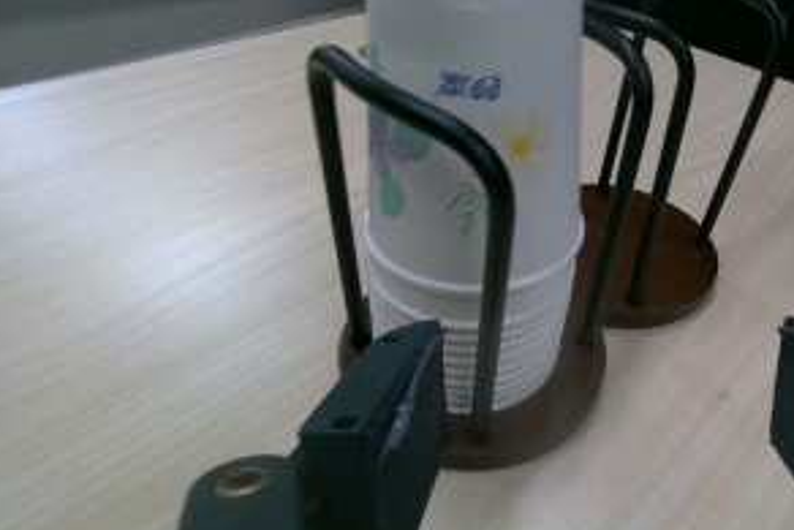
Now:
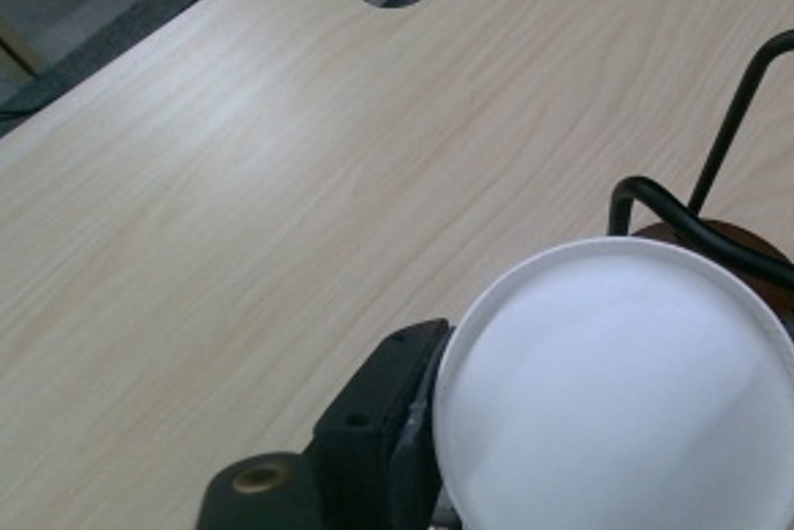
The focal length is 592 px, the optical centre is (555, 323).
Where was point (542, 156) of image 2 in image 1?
hidden
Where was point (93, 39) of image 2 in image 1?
hidden
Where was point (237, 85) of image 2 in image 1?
[249, 76]
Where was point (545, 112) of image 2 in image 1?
hidden
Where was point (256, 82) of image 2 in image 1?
[266, 77]
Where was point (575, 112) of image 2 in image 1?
hidden
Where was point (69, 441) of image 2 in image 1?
out of view
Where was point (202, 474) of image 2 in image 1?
[118, 291]
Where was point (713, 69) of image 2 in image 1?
hidden
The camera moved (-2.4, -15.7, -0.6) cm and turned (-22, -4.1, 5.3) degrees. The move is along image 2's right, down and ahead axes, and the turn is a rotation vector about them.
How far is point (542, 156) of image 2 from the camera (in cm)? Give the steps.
Match in image 1: hidden, so can't triangulate
Depth ≈ 31.6 cm
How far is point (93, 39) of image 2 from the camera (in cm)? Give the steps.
Match in image 1: hidden, so can't triangulate
Depth ≈ 129.0 cm
